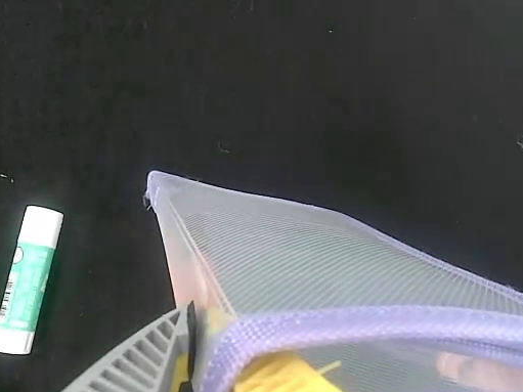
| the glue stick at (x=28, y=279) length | 83 millimeters |
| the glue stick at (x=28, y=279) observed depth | 264 millimeters |
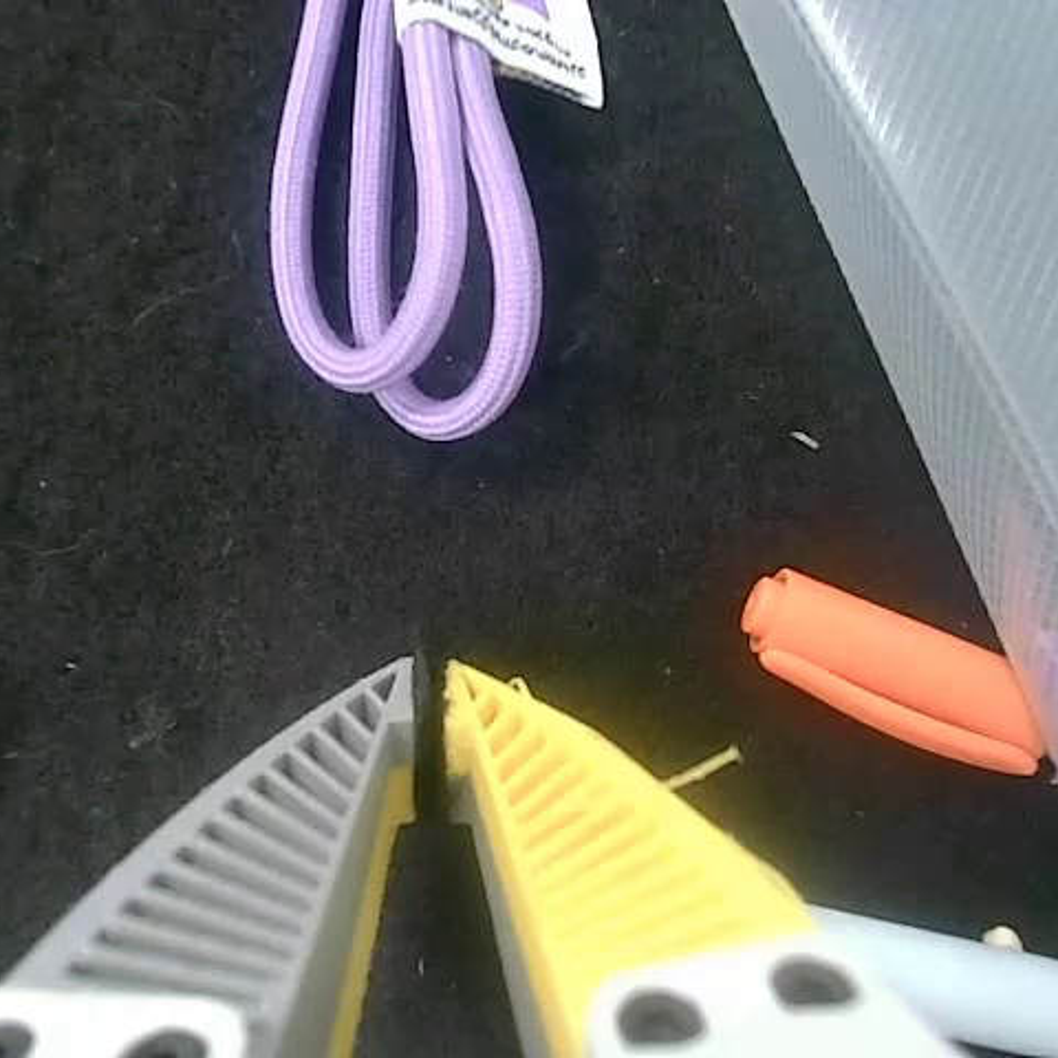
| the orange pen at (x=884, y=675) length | 40 millimeters |
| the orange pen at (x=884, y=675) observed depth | 127 millimeters |
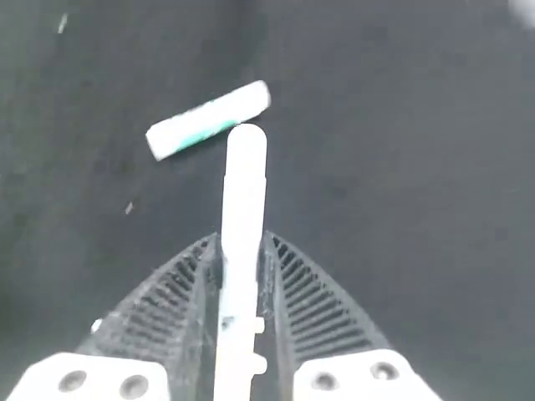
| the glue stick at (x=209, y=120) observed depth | 271 millimeters |
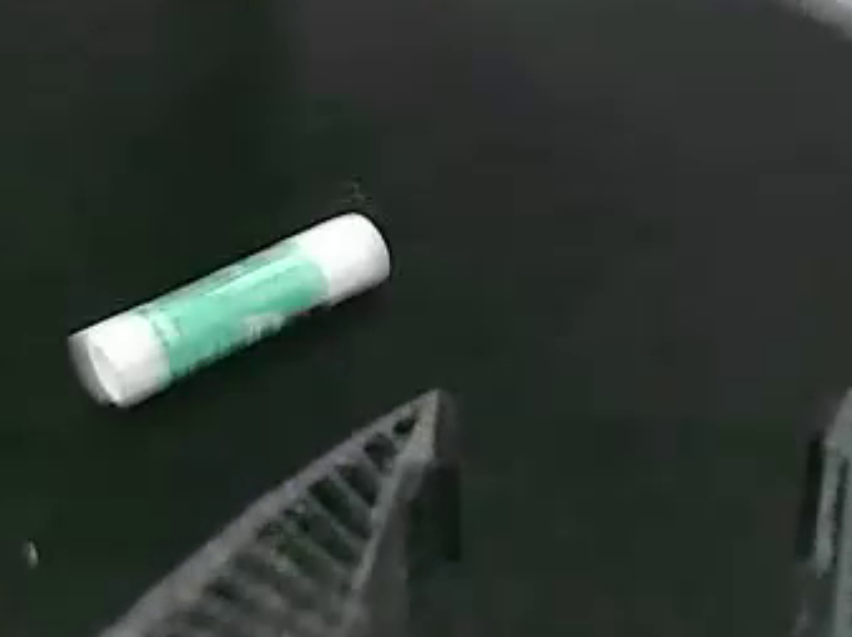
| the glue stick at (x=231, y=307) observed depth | 294 millimeters |
